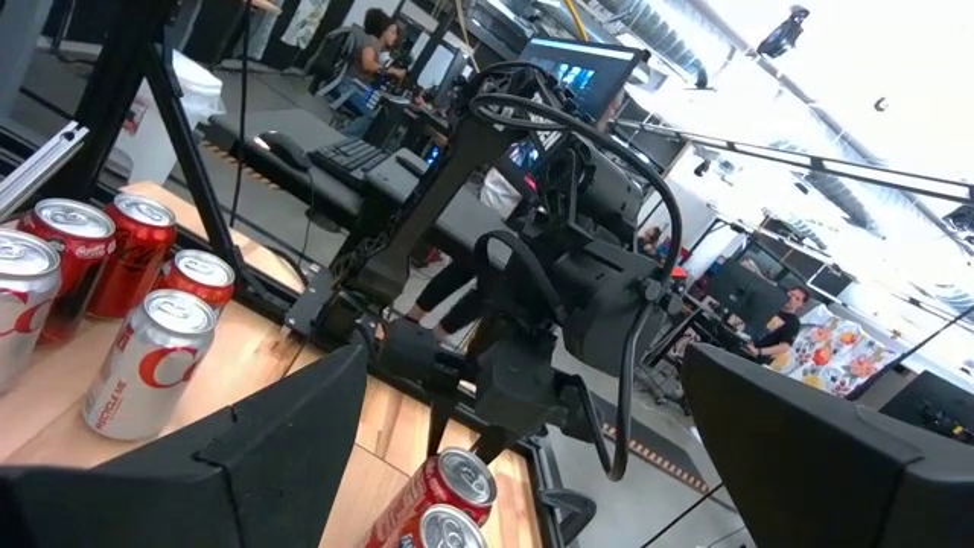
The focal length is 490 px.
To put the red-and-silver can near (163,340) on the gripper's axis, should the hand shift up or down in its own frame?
down
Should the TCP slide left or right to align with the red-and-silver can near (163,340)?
left
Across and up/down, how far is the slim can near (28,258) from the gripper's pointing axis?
34.0 centimeters left / 5.5 centimeters down
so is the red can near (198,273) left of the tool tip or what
yes
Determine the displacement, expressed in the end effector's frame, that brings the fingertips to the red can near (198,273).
27.8 centimeters left / 10.2 centimeters down / 33.4 centimeters forward
